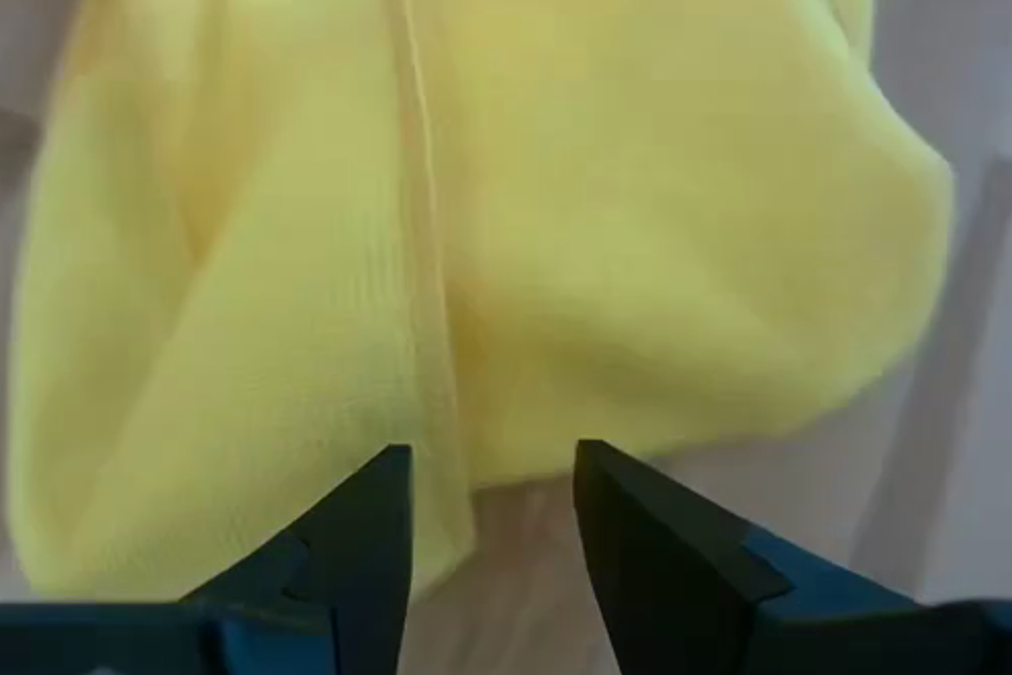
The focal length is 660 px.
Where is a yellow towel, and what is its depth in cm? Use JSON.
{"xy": [485, 219], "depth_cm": 12.4}
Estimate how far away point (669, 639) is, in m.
0.073
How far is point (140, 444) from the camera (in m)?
0.131
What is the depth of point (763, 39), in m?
0.121
